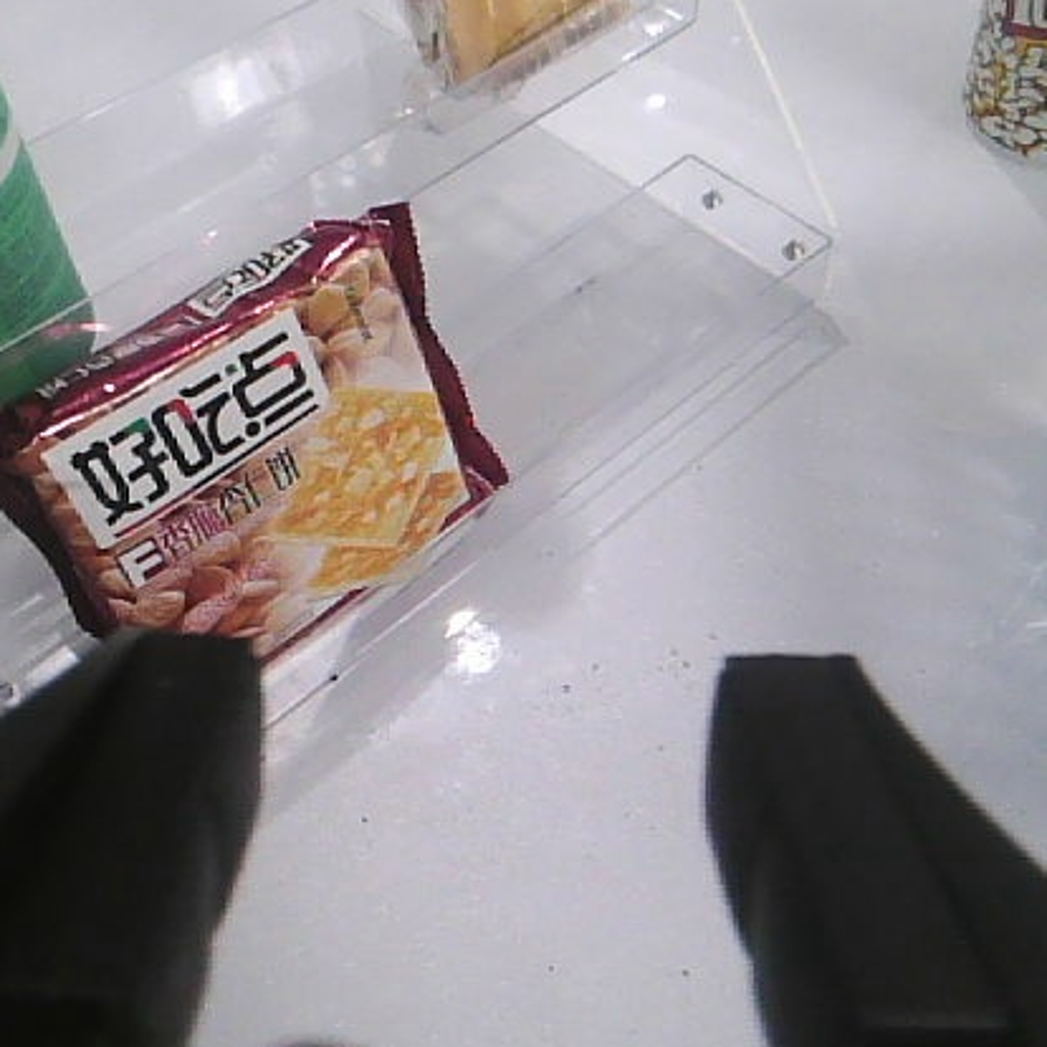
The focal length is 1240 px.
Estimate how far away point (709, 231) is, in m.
0.547
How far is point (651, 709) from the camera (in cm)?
40.7
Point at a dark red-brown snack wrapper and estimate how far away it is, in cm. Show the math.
Pixel: (251, 461)
Endpoints: (59, 578), (441, 349)
Apparent size = sqrt((441 - 59)**2 + (578 - 349)**2) = 445 px
True size ~ 13.6 cm
Distance from the camera = focal length * true size / apparent size = 1240 * 13.6 / 445 = 37.9 cm
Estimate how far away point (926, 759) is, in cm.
9.6
